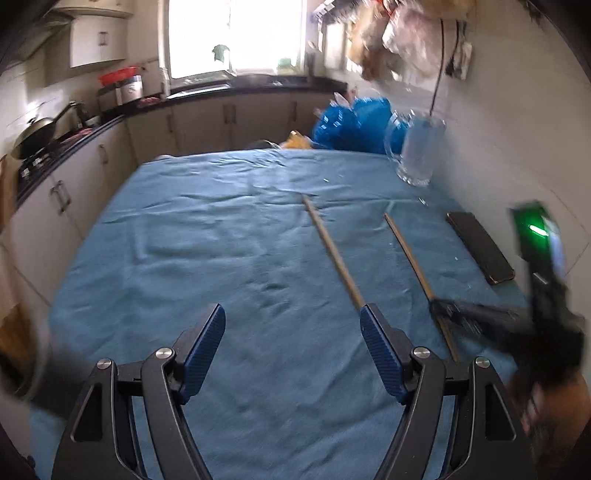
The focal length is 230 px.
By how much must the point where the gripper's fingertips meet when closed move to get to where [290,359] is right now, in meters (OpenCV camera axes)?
(-0.003, 0.061, 0.047)

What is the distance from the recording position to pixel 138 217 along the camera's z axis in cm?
29.8

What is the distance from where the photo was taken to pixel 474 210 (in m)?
0.438

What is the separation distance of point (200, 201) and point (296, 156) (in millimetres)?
238

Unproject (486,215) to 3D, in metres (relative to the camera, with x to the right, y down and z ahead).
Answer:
(0.466, -0.078, 0.396)

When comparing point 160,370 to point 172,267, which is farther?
point 172,267

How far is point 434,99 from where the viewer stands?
479mm

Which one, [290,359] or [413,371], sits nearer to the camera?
[413,371]

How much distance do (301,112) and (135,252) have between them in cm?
129.5

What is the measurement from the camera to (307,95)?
1137 mm

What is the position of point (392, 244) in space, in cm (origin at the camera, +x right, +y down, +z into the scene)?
(13.2, -0.3, 28.4)

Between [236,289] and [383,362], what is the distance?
0.173 m

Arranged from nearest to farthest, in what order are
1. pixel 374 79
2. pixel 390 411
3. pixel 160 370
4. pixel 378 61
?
pixel 160 370 < pixel 390 411 < pixel 378 61 < pixel 374 79

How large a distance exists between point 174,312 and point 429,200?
0.451 m

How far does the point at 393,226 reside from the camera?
12.19 inches

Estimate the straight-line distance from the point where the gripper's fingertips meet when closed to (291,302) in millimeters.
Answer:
90

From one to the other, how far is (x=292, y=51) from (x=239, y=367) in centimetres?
203.4

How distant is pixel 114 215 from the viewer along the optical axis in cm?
29.9

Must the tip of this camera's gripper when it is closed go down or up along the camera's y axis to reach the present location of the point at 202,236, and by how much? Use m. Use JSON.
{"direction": "up", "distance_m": 0.049}

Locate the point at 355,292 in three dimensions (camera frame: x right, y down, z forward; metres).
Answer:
(0.065, 0.048, 0.230)

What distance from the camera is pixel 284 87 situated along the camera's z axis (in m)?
1.090

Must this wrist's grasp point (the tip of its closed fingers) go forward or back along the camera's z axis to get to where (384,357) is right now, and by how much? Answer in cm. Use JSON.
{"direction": "back", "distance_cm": 5.2}

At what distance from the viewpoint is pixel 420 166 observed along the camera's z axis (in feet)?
1.311

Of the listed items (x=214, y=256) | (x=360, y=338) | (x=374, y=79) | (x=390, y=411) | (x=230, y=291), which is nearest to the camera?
(x=390, y=411)

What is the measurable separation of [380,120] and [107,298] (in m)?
0.748

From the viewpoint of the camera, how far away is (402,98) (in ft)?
2.098

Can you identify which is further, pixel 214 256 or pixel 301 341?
pixel 214 256
